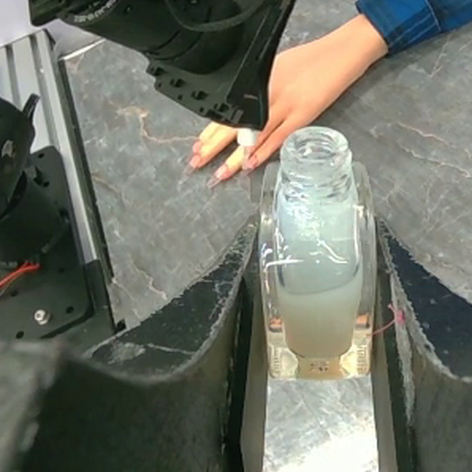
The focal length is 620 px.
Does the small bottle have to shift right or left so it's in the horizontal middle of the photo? left
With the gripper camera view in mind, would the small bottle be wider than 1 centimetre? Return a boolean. true
